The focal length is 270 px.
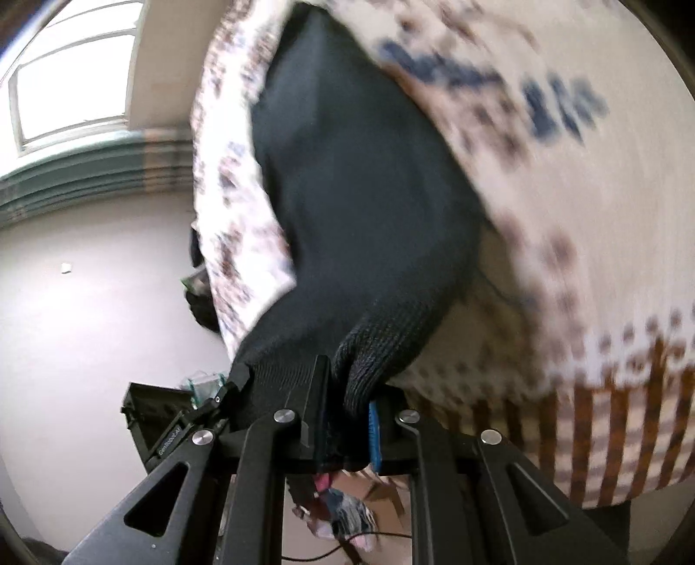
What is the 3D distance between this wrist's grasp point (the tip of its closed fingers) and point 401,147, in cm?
18.7

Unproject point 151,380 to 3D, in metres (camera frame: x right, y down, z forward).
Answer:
(-1.319, 0.590, 1.383)

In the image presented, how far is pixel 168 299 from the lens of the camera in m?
1.67

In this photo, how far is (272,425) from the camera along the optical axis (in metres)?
0.07

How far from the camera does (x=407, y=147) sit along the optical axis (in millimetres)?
204

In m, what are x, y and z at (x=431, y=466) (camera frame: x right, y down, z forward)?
(0.022, 0.045, 0.057)

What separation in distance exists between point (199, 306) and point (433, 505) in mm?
1977

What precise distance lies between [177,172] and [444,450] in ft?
7.82

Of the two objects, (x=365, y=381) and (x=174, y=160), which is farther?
(x=174, y=160)

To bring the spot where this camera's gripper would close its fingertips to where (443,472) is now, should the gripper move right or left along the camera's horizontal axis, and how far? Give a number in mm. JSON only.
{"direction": "right", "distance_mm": 23}

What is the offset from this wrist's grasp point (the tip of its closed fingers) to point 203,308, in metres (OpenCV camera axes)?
(-1.022, 0.071, 1.577)

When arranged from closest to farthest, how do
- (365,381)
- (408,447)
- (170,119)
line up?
(408,447) → (365,381) → (170,119)

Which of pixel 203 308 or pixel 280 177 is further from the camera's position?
pixel 203 308

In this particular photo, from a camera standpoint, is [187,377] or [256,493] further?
[187,377]

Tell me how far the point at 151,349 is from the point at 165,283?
1.681ft

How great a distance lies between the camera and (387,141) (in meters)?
0.22

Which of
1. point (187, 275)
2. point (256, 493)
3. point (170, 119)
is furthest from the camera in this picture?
point (187, 275)

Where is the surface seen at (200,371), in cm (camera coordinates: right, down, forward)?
(-105.2, 56.0, 164.9)

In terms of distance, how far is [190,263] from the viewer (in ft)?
6.09

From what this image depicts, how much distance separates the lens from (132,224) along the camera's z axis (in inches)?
63.11

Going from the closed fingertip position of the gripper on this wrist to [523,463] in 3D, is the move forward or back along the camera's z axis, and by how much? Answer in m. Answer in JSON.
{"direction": "back", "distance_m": 0.073}

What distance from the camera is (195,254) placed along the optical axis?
1.64 metres

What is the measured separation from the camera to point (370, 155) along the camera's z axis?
23.1 cm

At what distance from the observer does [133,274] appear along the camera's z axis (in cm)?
154.2

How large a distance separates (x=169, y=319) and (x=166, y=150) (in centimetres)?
125.4

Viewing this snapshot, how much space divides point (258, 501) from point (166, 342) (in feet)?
6.52

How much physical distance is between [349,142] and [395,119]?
0.06 m
